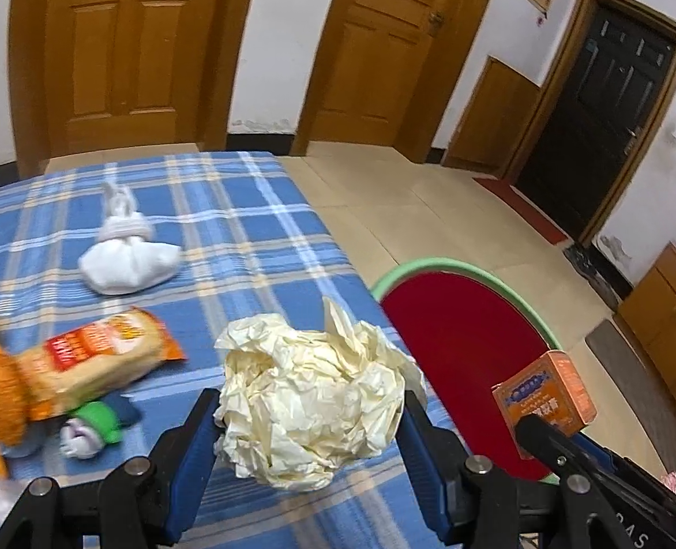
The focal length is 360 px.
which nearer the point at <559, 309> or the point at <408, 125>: the point at <559, 309>
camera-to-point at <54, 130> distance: 1.15 metres
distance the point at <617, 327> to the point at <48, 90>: 3.09 metres
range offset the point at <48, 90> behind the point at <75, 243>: 0.79 metres
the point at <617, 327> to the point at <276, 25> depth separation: 0.31 metres
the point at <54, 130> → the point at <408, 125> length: 2.05 metres
